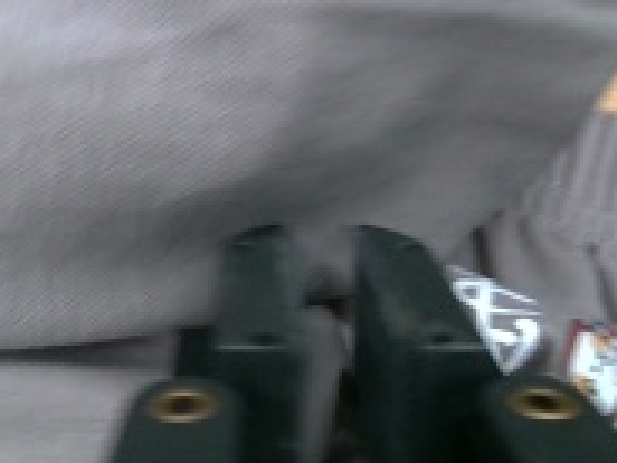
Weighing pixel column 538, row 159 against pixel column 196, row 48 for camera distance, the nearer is pixel column 196, row 48.
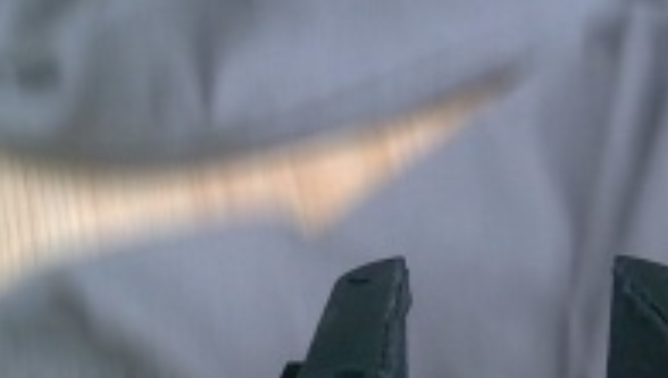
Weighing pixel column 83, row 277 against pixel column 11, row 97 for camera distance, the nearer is pixel column 83, row 277.
